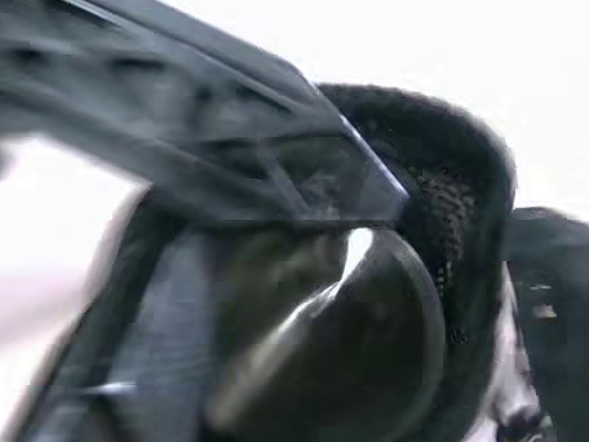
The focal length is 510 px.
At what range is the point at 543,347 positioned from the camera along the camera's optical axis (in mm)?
70

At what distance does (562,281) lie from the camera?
6.6 centimetres

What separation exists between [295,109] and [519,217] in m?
0.04

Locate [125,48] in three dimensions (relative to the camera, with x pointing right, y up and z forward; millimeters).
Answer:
(-23, 24, 70)

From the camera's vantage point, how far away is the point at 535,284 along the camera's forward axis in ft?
0.23

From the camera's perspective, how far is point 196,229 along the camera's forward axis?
0.07 meters

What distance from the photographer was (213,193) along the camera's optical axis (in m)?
0.07

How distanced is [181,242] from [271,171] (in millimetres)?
15

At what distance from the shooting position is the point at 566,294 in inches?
2.58

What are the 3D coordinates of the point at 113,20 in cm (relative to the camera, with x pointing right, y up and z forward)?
(-2.5, 2.8, 7.0)

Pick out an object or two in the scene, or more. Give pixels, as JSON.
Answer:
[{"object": "metal cup", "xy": [332, 341]}, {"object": "black drawstring pouch", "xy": [448, 199]}]

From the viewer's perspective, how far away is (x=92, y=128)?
6.7 cm

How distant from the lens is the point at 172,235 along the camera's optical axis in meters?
0.07

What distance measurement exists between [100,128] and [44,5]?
19mm
